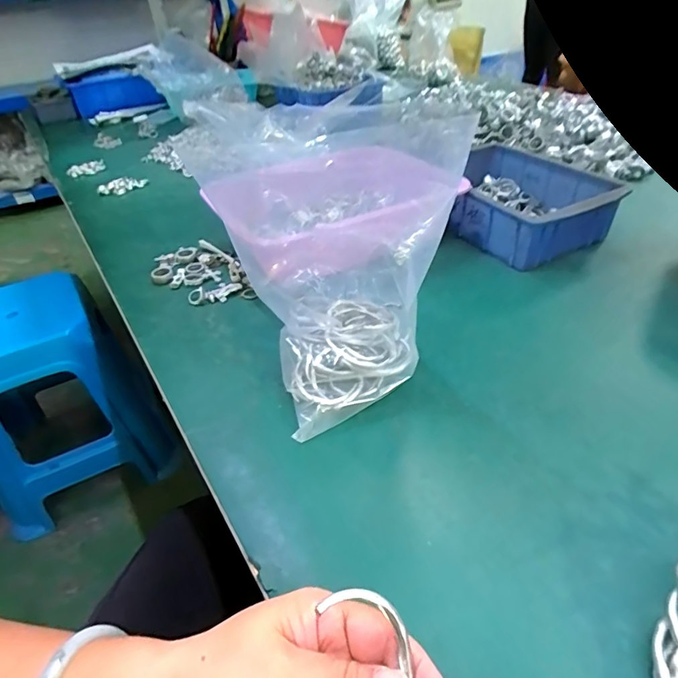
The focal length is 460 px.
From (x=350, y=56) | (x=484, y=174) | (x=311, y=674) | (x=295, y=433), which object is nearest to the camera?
(x=311, y=674)

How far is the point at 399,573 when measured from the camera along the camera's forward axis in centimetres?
29.8

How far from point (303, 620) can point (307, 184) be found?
63.4 cm

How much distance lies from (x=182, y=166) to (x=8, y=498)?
0.853m

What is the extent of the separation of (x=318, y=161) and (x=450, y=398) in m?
0.484

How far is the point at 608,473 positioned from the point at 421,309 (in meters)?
0.230

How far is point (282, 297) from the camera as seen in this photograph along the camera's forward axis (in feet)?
1.442

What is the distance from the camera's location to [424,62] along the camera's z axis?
132.5 centimetres

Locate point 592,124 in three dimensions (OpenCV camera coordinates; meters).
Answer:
(0.439, -0.372, 0.799)

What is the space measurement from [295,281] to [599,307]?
326 millimetres

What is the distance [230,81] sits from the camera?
3.607ft

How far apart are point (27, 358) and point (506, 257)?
913 mm

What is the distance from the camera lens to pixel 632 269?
55.1 centimetres

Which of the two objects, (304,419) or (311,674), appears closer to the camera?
(311,674)

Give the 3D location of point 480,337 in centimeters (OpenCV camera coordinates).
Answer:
(14.4, -0.2, 46.8)

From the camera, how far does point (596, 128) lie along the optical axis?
31.10 inches

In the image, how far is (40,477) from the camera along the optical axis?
3.409 feet

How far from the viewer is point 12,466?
1.001 m

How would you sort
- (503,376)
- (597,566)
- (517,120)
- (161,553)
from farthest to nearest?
(517,120) > (161,553) > (503,376) > (597,566)

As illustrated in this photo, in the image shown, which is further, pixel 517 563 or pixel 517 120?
pixel 517 120

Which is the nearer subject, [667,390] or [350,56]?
[667,390]

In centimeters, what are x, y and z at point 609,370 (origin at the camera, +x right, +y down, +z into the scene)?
(24.6, 2.9, 41.9)

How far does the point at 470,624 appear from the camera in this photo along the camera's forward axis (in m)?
0.271
